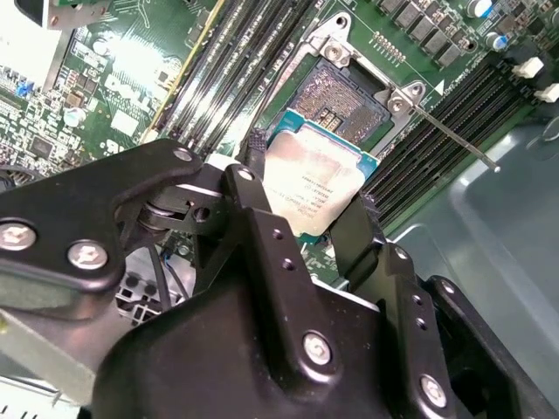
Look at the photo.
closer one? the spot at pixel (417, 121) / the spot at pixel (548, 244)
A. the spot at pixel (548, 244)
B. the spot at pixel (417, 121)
A
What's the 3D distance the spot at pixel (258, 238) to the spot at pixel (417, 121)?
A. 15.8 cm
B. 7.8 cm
A
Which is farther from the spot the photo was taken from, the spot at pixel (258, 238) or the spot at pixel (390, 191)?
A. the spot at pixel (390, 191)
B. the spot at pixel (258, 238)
A
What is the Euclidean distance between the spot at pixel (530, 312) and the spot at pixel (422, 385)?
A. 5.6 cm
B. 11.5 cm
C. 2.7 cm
B
